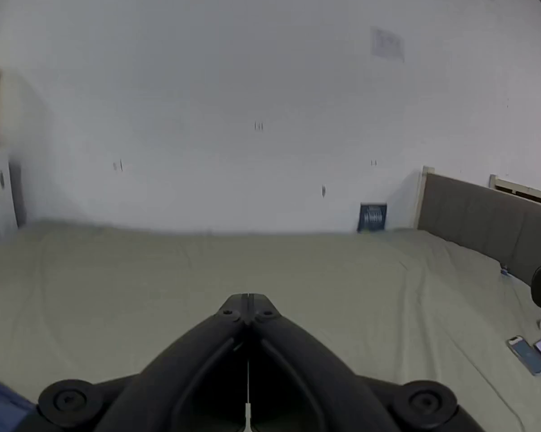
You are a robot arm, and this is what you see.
1. How far is the spot at pixel (121,198) from me, looking through this camera (centimetres)?
110.7 centimetres
2. Find the distance between the spot at pixel (379,102) and the camera. In centimetres, please.
116.8 centimetres
3. The spot at pixel (471,130): how much farther than the spot at pixel (440,281) (centimetres)?
51.6 centimetres
4. Tell me the distance from the camera to the spot at pixel (438,121). In centimetres, please.
122.1 centimetres
5. Please estimate how far the spot at pixel (121,198) lies from the spot at pixel (438,121). In centimetres, please.
178.0 centimetres
